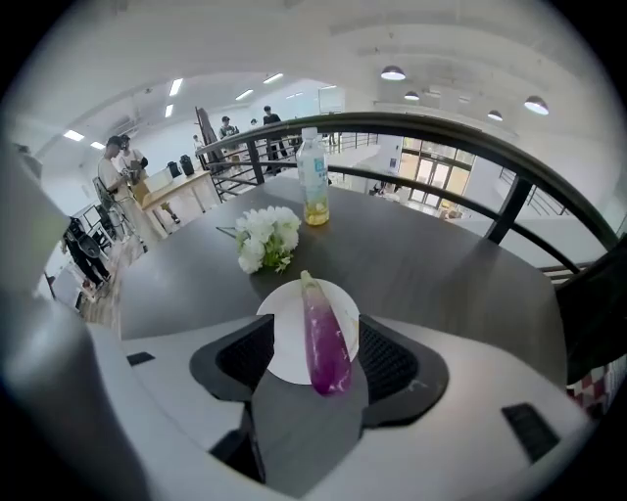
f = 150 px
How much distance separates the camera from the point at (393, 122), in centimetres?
36.5 centimetres
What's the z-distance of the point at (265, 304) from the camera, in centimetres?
22.0 centimetres
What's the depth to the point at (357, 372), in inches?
5.8 inches
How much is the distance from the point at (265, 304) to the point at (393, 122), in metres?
0.616 metres
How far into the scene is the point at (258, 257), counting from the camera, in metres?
0.263 metres
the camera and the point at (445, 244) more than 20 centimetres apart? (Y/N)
Y
